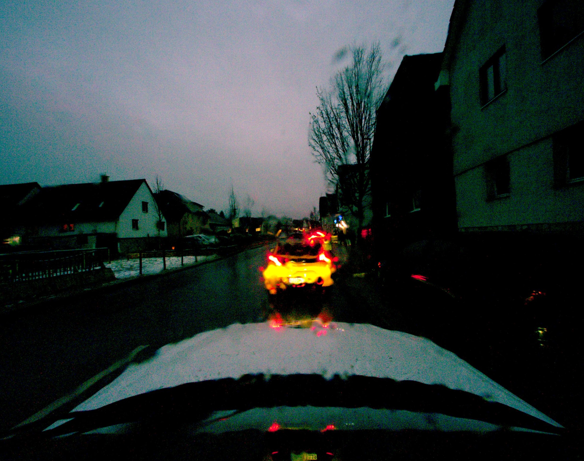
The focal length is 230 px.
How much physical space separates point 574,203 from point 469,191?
3.26 m

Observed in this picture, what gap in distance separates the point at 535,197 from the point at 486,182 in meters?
1.73

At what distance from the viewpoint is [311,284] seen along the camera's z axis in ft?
18.7

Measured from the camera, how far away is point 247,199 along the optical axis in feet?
101

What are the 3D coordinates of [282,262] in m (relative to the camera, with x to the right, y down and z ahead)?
(-0.24, 0.80, 5.86)

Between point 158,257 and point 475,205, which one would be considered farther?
point 158,257

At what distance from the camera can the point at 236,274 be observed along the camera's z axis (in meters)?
9.08

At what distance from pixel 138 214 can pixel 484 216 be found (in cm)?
3432

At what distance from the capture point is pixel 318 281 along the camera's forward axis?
5.67m

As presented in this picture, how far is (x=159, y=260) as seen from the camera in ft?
50.1

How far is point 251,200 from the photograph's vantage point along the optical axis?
30640 mm

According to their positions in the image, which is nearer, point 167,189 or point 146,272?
point 146,272

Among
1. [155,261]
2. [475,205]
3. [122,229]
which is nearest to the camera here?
[475,205]

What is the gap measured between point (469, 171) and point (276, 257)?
7133mm

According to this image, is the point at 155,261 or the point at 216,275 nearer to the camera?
the point at 216,275

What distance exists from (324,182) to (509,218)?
607cm

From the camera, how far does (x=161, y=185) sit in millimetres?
18931

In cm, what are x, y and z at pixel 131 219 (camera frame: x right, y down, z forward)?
(-1977, -137, 2878)

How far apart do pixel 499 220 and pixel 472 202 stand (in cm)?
123

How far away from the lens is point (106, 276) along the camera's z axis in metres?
7.56

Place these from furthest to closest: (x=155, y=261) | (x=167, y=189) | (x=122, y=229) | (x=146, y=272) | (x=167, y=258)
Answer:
(x=122, y=229), (x=167, y=189), (x=167, y=258), (x=155, y=261), (x=146, y=272)

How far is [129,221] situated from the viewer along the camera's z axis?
93.2ft

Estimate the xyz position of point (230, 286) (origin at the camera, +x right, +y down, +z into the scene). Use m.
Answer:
(-1.87, 1.67, 6.98)
